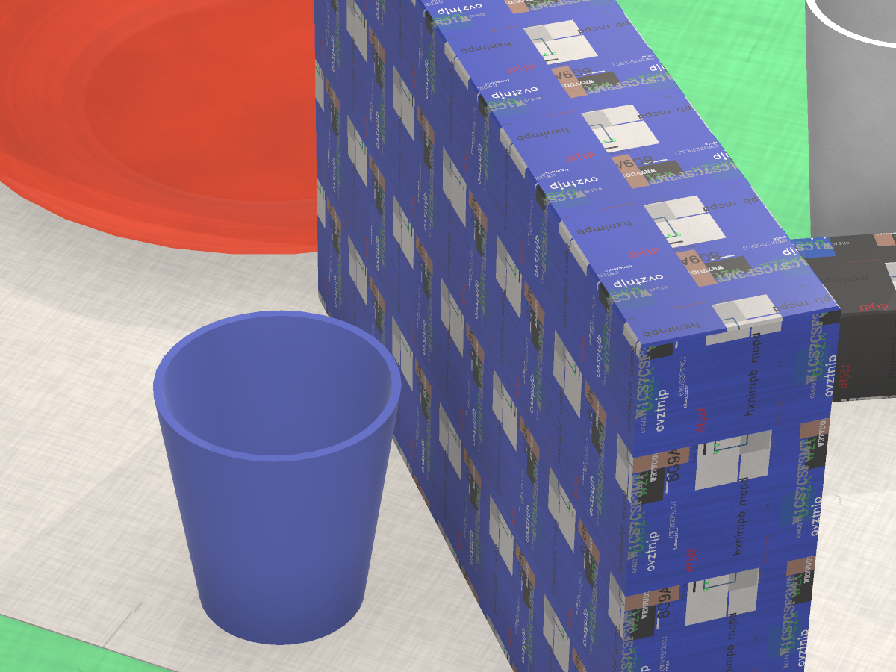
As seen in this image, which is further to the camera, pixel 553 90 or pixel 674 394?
pixel 553 90

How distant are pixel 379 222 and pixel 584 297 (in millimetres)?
211

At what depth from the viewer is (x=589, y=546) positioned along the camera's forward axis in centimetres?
96.2

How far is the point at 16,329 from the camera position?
47.73 inches

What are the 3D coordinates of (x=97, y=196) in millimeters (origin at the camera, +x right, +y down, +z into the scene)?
(-134, -53, 1260)

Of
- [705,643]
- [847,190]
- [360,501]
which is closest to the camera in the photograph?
[705,643]

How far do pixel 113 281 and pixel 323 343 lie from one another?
0.182 meters

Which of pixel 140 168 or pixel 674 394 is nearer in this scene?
pixel 674 394

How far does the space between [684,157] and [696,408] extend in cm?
9.0

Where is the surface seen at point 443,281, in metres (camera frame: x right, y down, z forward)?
(-0.001, -0.018, 1.060)

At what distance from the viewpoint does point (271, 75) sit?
1.346m

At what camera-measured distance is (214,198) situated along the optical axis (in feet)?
4.182

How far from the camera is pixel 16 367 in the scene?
3.917ft

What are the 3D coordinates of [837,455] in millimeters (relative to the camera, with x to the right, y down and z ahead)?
(137, 42, 1159)

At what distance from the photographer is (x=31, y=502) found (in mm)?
1133

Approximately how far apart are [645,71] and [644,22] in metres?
0.400

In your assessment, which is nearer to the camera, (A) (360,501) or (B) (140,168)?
(A) (360,501)

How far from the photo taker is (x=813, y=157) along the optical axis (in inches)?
48.48

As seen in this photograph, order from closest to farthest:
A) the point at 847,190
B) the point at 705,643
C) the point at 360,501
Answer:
1. the point at 705,643
2. the point at 360,501
3. the point at 847,190

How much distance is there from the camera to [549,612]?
1014 mm

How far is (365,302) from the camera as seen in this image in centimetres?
116.2

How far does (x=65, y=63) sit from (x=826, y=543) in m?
0.405

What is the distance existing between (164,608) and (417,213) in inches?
6.11
